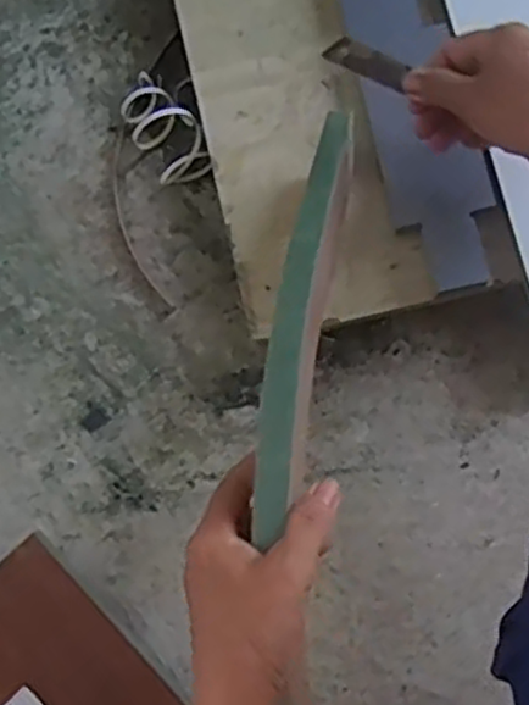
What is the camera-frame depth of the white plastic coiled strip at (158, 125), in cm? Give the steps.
Edges: (147, 72), (178, 184)
Physical size across the line of sight ≈ 8.9 cm
Size in the image = √((178 − 147)² + (184 − 72)²) = 116 px
Focal length ≈ 850 px
Depth = focal length × physical size ÷ size in the image = 850 × 8.9 ÷ 116 = 65.2 cm
